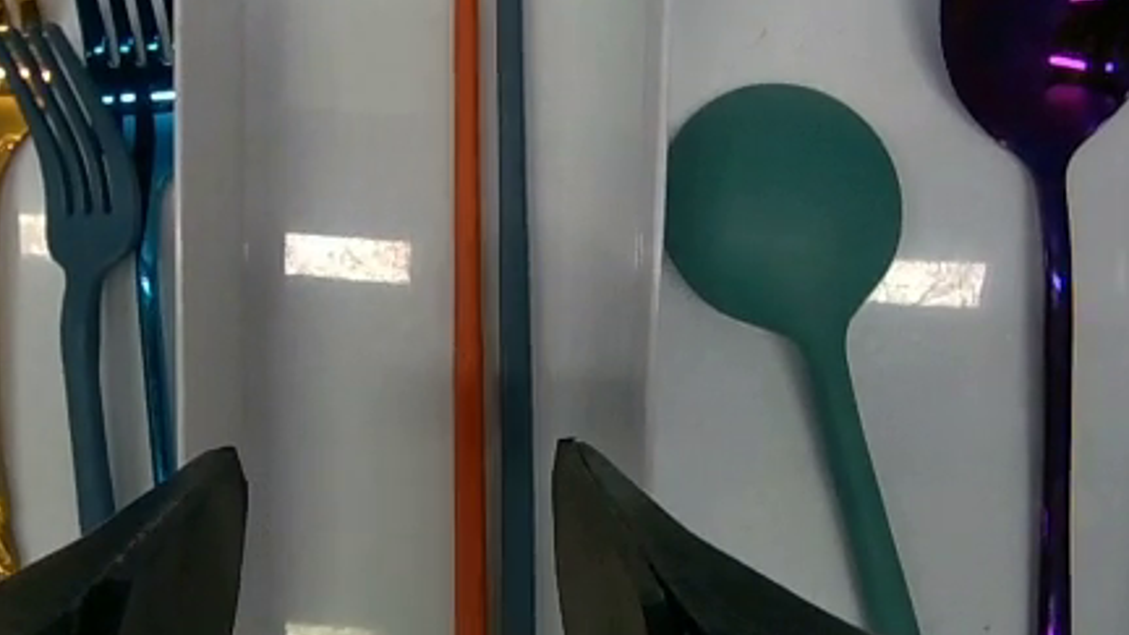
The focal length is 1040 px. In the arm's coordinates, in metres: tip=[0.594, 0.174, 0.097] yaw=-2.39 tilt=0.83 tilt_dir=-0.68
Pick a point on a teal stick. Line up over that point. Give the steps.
Teal stick: pixel (510, 249)
Where the gripper would land: (446, 419)
Gap right in the picture ≈ 0.013 m
Gap up in the picture ≈ 0.032 m
Picture right, in the arm's axes = (cos(yaw), sin(yaw)) = (cos(-2.39), sin(-2.39)) = (-0.731, -0.683)
Picture up, in the arm's axes = (-sin(yaw), cos(yaw)) = (0.683, -0.731)
Move = gap right × picture right + gap up × picture up = 0.013 × (-0.731, -0.683) + 0.032 × (0.683, -0.731) = (0.012, -0.032) m
Target = tip + move = (0.594, 0.174) + (0.012, -0.032) = (0.606, 0.142) m
Length of the move = √(0.012² + (-0.032)²) = 0.034 m
Lined up before moving (within 0.02 m)? 0.034 ≥ 0.02, so no
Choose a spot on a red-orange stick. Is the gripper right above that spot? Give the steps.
Red-orange stick: pixel (469, 351)
Where the gripper would land: (446, 419)
Gap right in the picture ≈ 0.005 m
Gap up in the picture ≈ 0.013 m
Picture right, in the arm's axes = (cos(yaw), sin(yaw)) = (cos(-2.39), sin(-2.39)) = (-0.731, -0.683)
Picture up, in the arm's axes = (-sin(yaw), cos(yaw)) = (0.683, -0.731)
Move = gap right × picture right + gap up × picture up = 0.005 × (-0.731, -0.683) + 0.013 × (0.683, -0.731) = (0.005, -0.013) m
Target = tip + move = (0.594, 0.174) + (0.005, -0.013) = (0.599, 0.161) m
Length of the move = √(0.005² + (-0.013)²) = 0.014 m
Lined up (within 0.02 m)? 0.014 < 0.02, so yes
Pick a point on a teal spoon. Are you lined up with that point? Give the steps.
Teal spoon: pixel (801, 257)
Where the gripper would land: (446, 419)
Gap right in the picture ≈ 0.063 m
Gap up in the picture ≈ 0.030 m
Picture right, in the arm's axes = (cos(yaw), sin(yaw)) = (cos(-2.39), sin(-2.39)) = (-0.731, -0.683)
Picture up, in the arm's axes = (-sin(yaw), cos(yaw)) = (0.683, -0.731)
Move = gap right × picture right + gap up × picture up = 0.063 × (-0.731, -0.683) + 0.030 × (0.683, -0.731) = (-0.026, -0.065) m
Target = tip + move = (0.594, 0.174) + (-0.026, -0.065) = (0.568, 0.109) m
Length of the move = √((-0.026)² + (-0.065)²) = 0.070 m
Lined up (within 0.02 m)? 0.070 ≥ 0.02, so no
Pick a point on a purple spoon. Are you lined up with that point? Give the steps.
Purple spoon: pixel (1059, 37)
Where the gripper would land: (446, 419)
Gap right in the picture ≈ 0.101 m
Gap up in the picture ≈ 0.063 m
Picture right, in the arm's axes = (cos(yaw), sin(yaw)) = (cos(-2.39), sin(-2.39)) = (-0.731, -0.683)
Picture up, in the arm's axes = (-sin(yaw), cos(yaw)) = (0.683, -0.731)
Move = gap right × picture right + gap up × picture up = 0.101 × (-0.731, -0.683) + 0.063 × (0.683, -0.731) = (-0.031, -0.115) m
Target = tip + move = (0.594, 0.174) + (-0.031, -0.115) = (0.563, 0.059) m
Length of the move = √((-0.031)² + (-0.115)²) = 0.119 m
Lined up (within 0.02 m)? 0.119 ≥ 0.02, so no
